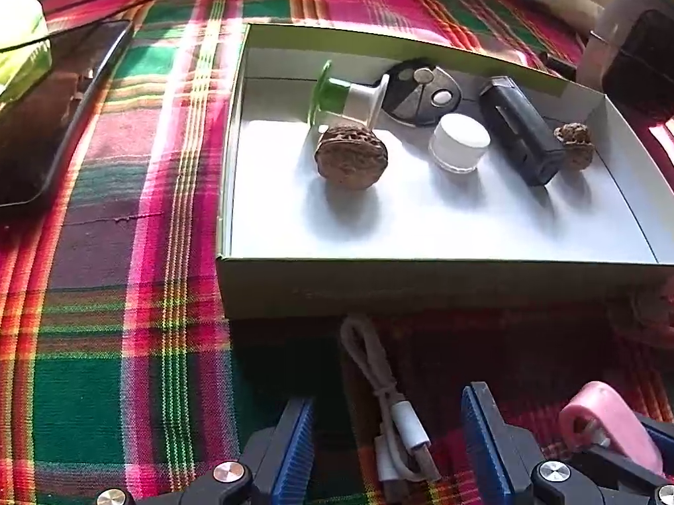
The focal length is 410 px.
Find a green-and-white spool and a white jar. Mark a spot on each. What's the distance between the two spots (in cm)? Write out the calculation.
Green-and-white spool: pixel (345, 100), depth ≈ 16.6 cm
White jar: pixel (459, 141), depth ≈ 17.8 cm
Offset in the image plane ≈ 5.4 cm
Depth offset = 17.8 - 16.6 = 1.2 cm
Distance = √(offset in the image plane² + depth offset²) = √(5.4² + 1.2²) = 5.5 cm
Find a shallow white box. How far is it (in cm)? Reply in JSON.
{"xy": [438, 264], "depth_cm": 12.0}
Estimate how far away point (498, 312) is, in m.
0.161
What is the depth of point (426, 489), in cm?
12.0
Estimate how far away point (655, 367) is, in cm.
17.5
